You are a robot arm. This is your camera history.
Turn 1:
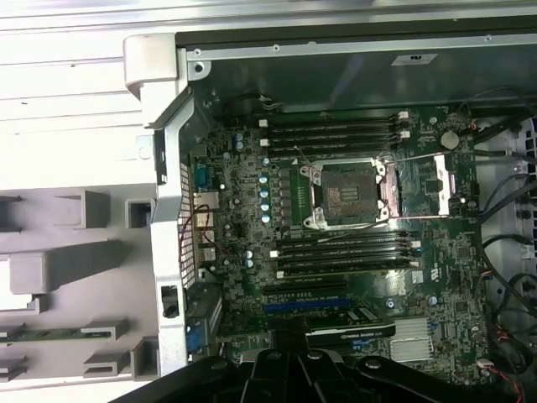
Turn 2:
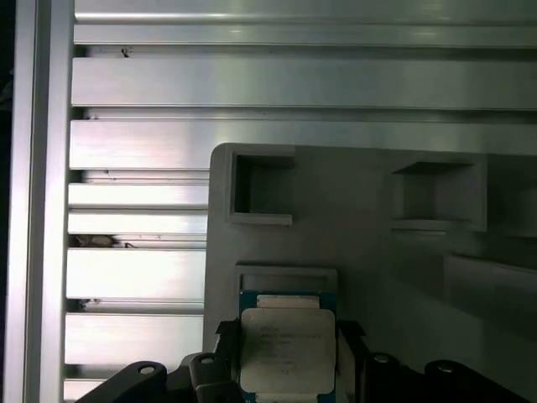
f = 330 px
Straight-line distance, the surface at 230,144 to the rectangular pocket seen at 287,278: 79 millimetres.
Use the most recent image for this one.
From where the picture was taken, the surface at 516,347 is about 195 millimetres away.
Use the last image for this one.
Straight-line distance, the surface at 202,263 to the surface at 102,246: 65 millimetres.
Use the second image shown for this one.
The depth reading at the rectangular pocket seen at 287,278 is 185 millimetres.
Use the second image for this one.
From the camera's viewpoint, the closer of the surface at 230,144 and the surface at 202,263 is the surface at 230,144.
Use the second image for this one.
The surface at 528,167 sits 198 millimetres from the camera.
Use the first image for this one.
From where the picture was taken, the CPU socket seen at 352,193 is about 357 millimetres away.
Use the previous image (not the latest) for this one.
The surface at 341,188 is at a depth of 357 millimetres.
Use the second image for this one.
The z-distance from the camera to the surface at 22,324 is 200 millimetres.
